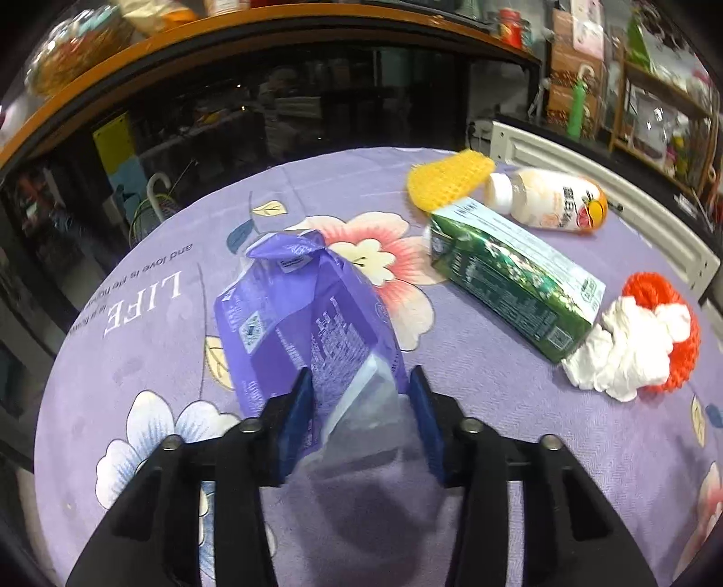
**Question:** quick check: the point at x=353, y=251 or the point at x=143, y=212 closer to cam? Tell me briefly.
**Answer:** It's the point at x=353, y=251.

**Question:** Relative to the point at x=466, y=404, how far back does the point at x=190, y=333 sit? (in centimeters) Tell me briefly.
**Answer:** Approximately 4.3 centimetres.

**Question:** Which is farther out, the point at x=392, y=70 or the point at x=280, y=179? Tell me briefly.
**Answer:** The more distant is the point at x=392, y=70.

